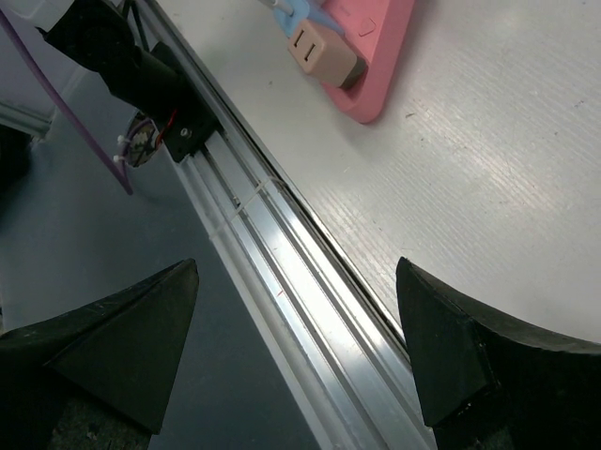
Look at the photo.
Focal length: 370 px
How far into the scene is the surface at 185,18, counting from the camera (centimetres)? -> Close to 50.3 centimetres.
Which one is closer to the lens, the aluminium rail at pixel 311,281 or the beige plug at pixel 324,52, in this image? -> The beige plug is the nearer one.
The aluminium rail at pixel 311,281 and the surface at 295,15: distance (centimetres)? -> approx 20.6 centimetres
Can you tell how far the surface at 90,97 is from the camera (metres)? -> The surface at 90,97 sits about 0.601 metres away.
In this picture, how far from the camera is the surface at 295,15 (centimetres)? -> The camera is 27.4 centimetres from the surface at 295,15.
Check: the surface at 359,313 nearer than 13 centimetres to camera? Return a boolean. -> false
